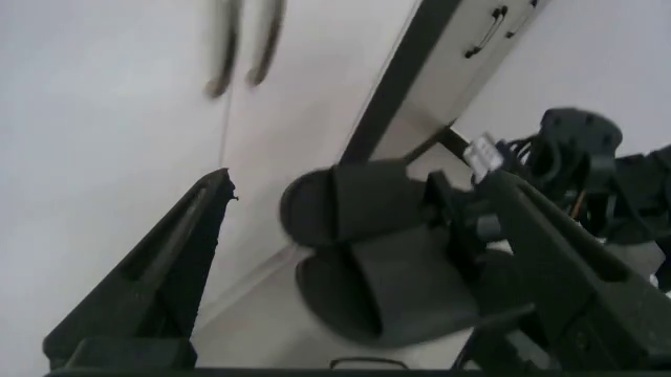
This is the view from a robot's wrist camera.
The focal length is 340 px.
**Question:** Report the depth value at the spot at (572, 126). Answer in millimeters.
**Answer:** 260

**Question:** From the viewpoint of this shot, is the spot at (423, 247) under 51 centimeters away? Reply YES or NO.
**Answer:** YES

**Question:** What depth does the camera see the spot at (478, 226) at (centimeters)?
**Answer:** 29.7

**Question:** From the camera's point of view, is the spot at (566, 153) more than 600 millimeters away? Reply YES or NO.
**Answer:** NO

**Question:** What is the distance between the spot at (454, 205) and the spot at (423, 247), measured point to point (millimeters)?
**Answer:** 49

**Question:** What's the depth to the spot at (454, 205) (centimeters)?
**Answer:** 31.8

